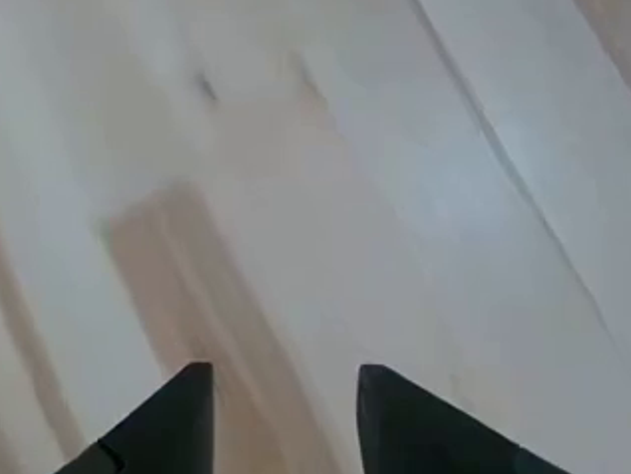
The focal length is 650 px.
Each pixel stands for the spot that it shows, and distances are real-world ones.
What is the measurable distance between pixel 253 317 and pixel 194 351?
2.3cm

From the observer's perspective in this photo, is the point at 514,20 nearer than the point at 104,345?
No

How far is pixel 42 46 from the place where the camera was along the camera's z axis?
0.23 metres

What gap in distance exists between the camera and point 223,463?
206 mm

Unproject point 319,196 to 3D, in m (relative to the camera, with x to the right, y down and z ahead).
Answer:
(0.000, -0.013, 0.221)

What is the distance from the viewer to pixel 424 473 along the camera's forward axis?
3.08 inches

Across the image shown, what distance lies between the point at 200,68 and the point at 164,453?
0.18 m

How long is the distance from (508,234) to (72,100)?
15.7cm

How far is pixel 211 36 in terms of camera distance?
0.23m

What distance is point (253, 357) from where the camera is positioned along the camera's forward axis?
0.21 metres

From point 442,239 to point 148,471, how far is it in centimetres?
16.7

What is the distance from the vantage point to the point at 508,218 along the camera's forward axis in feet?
0.72

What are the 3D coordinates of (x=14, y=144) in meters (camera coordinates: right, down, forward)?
(-0.109, -0.034, 0.223)

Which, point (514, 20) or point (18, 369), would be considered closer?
point (18, 369)

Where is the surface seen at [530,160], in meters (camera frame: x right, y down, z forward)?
(0.069, -0.024, 0.224)

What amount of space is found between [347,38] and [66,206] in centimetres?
11.4

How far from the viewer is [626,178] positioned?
0.734ft

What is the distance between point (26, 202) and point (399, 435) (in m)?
0.18

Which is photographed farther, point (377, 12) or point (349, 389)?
point (377, 12)

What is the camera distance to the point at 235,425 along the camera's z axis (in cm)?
20.8

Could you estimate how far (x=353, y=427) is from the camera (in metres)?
0.21
